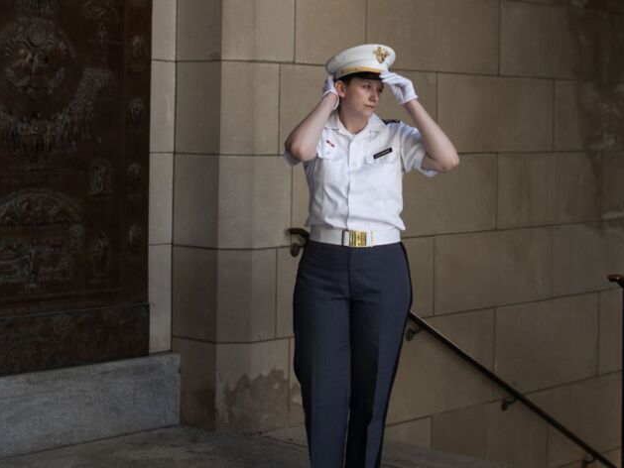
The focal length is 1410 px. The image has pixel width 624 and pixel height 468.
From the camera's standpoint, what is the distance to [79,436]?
679 cm

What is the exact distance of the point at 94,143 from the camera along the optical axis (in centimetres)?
693

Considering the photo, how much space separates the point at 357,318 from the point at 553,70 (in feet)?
14.8

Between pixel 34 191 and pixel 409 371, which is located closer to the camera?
pixel 34 191

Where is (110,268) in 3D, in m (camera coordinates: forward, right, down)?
(7.09, -1.01, 0.17)

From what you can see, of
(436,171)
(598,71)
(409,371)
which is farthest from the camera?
(598,71)

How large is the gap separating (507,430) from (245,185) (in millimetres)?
3026

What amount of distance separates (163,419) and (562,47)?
155 inches

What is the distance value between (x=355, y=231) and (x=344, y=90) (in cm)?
53

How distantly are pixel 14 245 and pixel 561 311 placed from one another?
169 inches

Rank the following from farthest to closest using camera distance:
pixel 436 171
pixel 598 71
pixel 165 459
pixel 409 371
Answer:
1. pixel 598 71
2. pixel 409 371
3. pixel 165 459
4. pixel 436 171

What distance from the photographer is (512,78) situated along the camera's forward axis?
8.94 m

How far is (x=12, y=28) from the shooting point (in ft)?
21.3

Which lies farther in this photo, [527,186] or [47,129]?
[527,186]

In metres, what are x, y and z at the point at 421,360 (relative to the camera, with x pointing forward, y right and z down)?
(8.31, 0.64, 0.74)

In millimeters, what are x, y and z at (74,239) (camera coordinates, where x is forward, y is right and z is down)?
(6901, -1154, 27)

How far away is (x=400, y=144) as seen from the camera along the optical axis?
213 inches

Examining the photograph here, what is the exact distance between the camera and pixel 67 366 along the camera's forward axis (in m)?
6.84

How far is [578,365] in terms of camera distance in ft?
32.4

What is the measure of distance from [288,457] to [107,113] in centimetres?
190

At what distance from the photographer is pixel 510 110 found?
8.91 metres

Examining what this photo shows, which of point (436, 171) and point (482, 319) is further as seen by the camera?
point (482, 319)

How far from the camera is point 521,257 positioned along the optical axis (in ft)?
29.8
